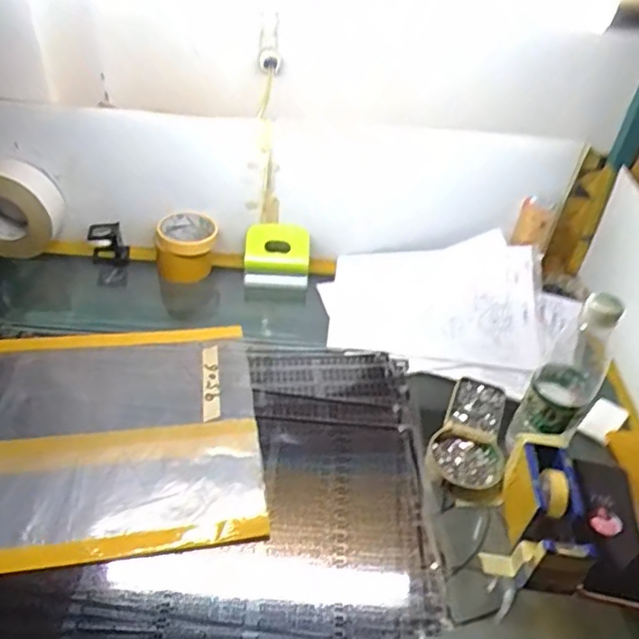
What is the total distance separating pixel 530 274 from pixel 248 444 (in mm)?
500

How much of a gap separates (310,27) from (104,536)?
2.545 ft

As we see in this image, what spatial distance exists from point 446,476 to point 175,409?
13.20 inches

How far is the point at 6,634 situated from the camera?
19.97 inches

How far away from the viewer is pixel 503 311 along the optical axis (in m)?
0.878

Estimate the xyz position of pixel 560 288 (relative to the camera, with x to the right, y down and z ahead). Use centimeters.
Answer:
(40.6, -5.2, 97.9)

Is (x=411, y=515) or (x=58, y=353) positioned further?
(x=58, y=353)

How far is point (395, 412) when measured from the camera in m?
0.730

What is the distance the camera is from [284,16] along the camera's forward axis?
34.58 inches

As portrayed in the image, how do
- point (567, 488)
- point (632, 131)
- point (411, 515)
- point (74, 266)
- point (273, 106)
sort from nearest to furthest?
point (567, 488) → point (411, 515) → point (632, 131) → point (273, 106) → point (74, 266)

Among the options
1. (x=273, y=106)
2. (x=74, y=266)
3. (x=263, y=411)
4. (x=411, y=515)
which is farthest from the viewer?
(x=74, y=266)

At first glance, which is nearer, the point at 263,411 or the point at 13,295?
the point at 263,411

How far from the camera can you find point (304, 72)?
938 millimetres

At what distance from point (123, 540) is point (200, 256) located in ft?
1.518

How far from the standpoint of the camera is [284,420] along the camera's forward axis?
720 millimetres

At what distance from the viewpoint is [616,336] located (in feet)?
2.644

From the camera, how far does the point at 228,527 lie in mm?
590

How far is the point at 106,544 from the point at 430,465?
0.354 m

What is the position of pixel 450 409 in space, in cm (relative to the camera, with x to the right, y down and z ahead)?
(16.5, 11.3, 73.2)

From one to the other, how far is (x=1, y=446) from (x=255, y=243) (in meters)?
0.449

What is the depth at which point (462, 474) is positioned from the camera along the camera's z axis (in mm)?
655

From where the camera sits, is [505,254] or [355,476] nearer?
[355,476]

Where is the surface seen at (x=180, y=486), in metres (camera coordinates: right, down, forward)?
(-0.152, 0.181, 0.634)
